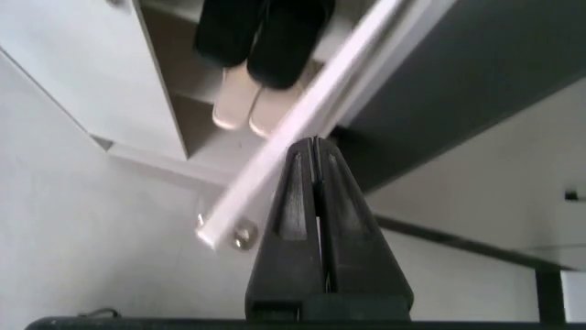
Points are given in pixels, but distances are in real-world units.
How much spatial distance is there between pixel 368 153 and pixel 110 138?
2.444 feet

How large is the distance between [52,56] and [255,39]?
1.190 ft

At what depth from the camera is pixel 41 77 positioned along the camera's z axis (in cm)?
59.0

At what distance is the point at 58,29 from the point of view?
0.441 metres

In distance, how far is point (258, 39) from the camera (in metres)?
0.437

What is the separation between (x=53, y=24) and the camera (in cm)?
43.2

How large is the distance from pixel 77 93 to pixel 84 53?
0.187m

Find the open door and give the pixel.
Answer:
[302,119]

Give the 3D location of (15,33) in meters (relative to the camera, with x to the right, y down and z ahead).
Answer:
(-0.438, -0.206, 0.474)

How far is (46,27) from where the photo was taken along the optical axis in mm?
442

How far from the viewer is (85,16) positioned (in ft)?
1.324

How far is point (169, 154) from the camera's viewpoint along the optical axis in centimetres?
86.9

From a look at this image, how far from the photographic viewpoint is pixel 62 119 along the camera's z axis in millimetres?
910

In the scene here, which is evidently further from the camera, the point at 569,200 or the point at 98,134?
the point at 98,134

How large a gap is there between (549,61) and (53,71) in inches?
30.52

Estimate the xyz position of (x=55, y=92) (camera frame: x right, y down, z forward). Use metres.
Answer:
(-0.506, -0.153, 0.638)

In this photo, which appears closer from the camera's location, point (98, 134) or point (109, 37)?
point (109, 37)
